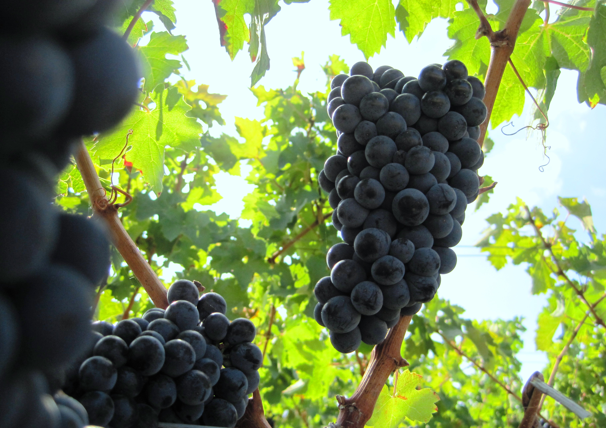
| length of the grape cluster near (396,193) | 14.8 centimetres. |
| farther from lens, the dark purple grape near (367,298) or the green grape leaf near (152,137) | The green grape leaf. |
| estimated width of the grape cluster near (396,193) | 7.6 centimetres. |
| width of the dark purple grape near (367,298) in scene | 1.6 centimetres. |
